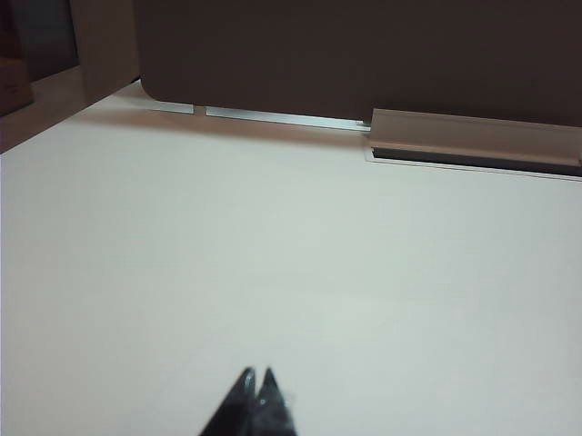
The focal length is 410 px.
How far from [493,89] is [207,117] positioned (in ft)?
1.673

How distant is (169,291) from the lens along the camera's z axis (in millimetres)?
350

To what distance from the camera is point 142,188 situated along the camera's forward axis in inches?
20.02

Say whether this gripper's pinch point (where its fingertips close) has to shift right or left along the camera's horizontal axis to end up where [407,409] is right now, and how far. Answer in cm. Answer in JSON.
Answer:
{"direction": "right", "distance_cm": 8.0}

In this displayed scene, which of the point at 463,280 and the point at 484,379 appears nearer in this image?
the point at 484,379

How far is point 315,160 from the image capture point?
63.4cm

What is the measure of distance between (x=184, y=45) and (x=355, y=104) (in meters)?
0.313

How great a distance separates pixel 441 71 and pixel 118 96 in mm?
632

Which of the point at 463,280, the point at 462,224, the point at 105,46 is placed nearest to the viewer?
the point at 463,280

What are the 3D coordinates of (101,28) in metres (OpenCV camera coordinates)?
(-1.259, -1.217, 2.646)

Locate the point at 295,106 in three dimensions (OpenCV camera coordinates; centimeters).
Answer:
(-0.7, -20.5, 75.3)

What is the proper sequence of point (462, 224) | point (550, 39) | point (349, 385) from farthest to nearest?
point (550, 39)
point (462, 224)
point (349, 385)

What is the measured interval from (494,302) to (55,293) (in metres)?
0.373

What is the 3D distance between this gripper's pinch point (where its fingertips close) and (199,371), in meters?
0.207

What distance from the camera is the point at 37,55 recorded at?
307.6 centimetres

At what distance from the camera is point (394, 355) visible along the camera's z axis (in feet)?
1.005

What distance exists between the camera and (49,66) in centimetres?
318.2

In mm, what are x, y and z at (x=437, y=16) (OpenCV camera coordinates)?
(220, -321, 657)

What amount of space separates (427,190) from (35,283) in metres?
0.465

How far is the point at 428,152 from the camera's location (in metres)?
0.702

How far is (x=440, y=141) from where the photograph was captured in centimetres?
73.0

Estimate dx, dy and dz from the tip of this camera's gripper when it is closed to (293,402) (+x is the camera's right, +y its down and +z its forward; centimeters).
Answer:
(0.6, 8.1, 17.2)

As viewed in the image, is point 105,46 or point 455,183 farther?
point 105,46

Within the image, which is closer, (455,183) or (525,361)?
(525,361)

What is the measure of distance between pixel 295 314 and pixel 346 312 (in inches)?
1.69

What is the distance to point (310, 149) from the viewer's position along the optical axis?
2.208 feet

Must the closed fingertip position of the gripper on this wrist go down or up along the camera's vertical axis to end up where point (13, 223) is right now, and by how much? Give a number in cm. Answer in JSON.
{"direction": "up", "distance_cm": 3.3}
